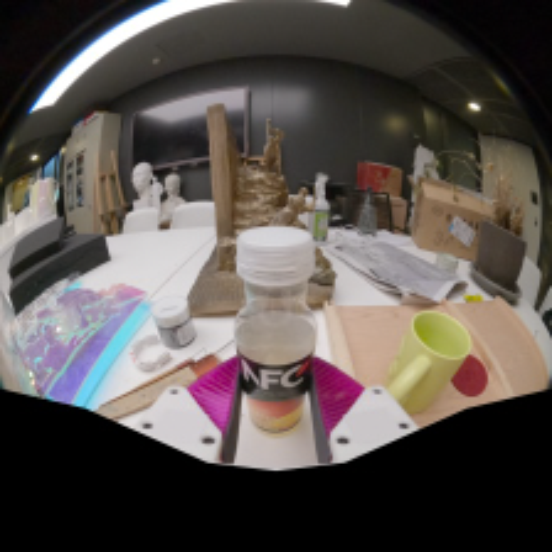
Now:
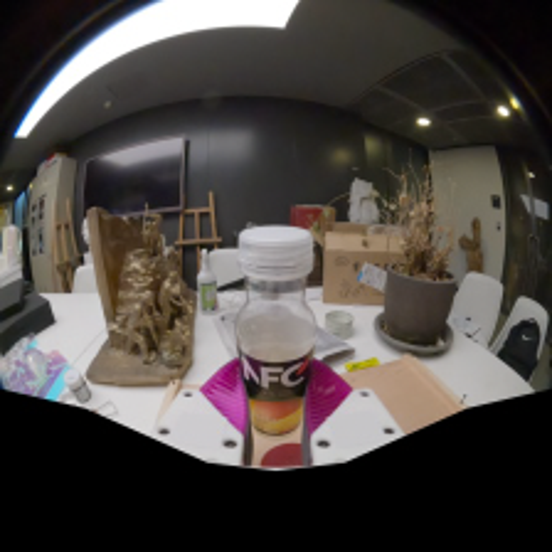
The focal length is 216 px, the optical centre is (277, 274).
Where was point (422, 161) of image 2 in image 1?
[473, 141]
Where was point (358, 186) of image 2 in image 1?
[421, 152]
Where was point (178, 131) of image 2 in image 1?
[238, 84]
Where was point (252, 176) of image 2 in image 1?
[319, 129]
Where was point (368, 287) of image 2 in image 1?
[456, 239]
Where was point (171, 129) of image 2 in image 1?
[230, 82]
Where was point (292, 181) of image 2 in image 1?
[357, 138]
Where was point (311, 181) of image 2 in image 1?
[376, 141]
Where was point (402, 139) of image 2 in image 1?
[455, 117]
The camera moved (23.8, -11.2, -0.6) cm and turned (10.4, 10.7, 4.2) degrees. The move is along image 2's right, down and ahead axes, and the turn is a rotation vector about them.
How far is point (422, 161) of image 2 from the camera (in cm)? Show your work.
Match in image 1: (473, 141)
Lens distortion: too large to triangulate
Depth ≈ 287.3 cm
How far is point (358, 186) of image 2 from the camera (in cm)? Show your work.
Match in image 1: (421, 152)
Lens distortion: too large to triangulate
Depth ≈ 207.0 cm
